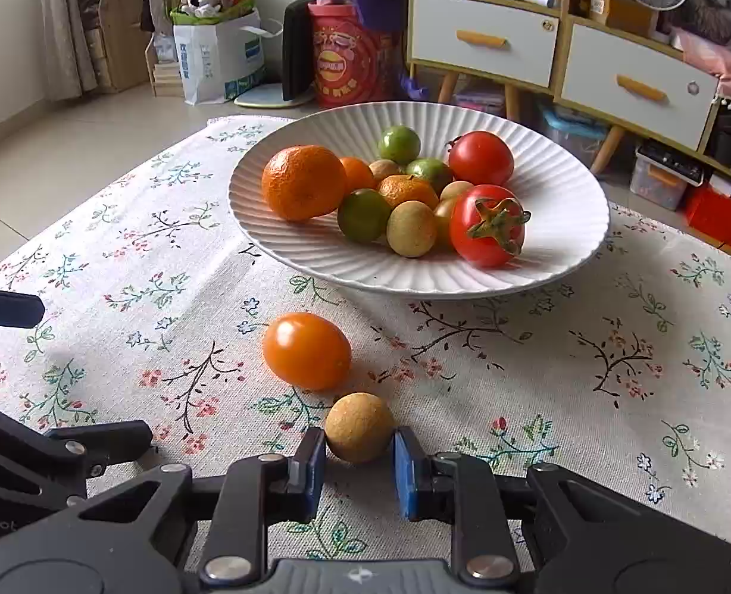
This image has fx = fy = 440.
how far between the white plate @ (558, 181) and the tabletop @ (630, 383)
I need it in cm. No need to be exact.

~13cm

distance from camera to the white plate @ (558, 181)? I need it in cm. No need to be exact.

~24cm

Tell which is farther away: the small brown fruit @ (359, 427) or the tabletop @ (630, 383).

The tabletop

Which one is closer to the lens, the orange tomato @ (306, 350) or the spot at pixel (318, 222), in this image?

The orange tomato @ (306, 350)

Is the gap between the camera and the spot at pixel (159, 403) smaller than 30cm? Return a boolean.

True

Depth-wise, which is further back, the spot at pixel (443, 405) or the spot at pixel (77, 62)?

The spot at pixel (77, 62)

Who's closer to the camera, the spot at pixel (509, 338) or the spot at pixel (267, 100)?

The spot at pixel (509, 338)

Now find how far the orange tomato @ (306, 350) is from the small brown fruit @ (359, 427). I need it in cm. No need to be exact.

~4cm

